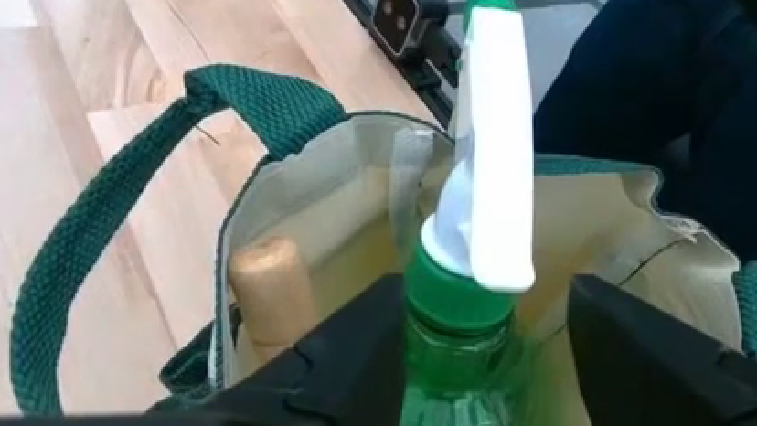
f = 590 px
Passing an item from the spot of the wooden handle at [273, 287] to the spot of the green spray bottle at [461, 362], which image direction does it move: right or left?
Right
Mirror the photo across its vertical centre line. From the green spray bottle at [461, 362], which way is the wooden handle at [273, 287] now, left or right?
Right
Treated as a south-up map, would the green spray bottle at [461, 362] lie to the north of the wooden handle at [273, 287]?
Yes
